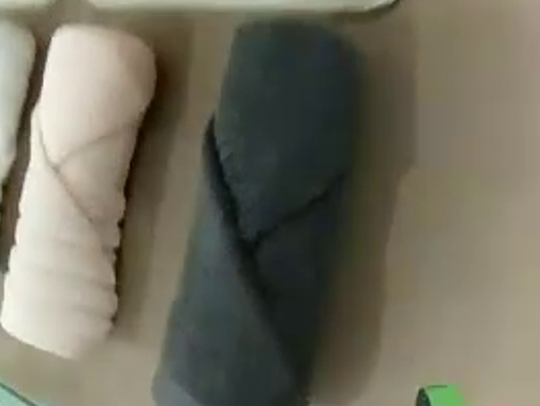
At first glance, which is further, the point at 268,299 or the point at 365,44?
the point at 365,44

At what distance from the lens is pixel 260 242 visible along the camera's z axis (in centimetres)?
35.9

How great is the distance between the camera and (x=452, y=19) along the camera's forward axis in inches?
15.50

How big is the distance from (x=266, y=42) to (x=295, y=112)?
0.133ft

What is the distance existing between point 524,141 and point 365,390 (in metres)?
0.157

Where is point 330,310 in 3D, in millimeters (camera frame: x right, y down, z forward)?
(34, 60, 414)

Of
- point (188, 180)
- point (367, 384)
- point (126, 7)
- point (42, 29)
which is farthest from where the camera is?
point (42, 29)

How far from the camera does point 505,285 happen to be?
36.0cm

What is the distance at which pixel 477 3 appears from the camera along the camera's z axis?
0.386 meters

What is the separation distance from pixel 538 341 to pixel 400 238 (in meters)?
0.093

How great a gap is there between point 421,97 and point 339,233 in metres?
0.088

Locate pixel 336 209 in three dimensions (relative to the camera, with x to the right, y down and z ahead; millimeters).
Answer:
(33, 3, 372)

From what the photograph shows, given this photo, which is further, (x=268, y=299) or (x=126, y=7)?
(x=126, y=7)

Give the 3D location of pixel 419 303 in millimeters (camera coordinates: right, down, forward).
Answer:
(79, 53, 386)

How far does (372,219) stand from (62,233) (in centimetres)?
19.4

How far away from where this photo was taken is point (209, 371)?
35.6cm

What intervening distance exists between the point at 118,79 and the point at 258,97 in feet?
0.450

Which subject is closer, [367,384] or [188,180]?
[367,384]

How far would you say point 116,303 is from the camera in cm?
49.7

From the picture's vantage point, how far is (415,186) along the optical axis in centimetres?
39.5

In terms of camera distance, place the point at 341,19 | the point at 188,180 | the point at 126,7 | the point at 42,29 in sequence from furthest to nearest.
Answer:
the point at 42,29
the point at 126,7
the point at 188,180
the point at 341,19

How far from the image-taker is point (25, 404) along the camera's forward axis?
778mm

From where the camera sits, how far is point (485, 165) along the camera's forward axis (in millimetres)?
374
